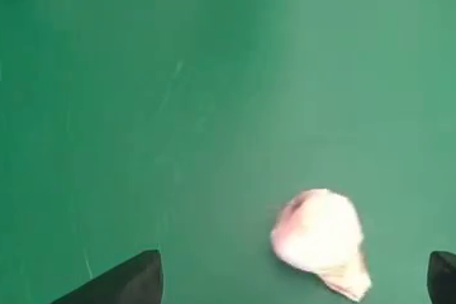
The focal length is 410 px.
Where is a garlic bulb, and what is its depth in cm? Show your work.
Pixel: (316, 236)
Edges: (312, 271), (352, 204)
Apparent size = sqrt((352 - 312)^2 + (271 - 204)^2) = 78 px
True size: about 4.0 cm
Depth = focal length * true size / apparent size = 410 * 4.0 / 78 = 21.0 cm
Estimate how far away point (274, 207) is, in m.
0.242
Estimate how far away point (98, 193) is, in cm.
24.6
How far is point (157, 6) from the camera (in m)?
0.279
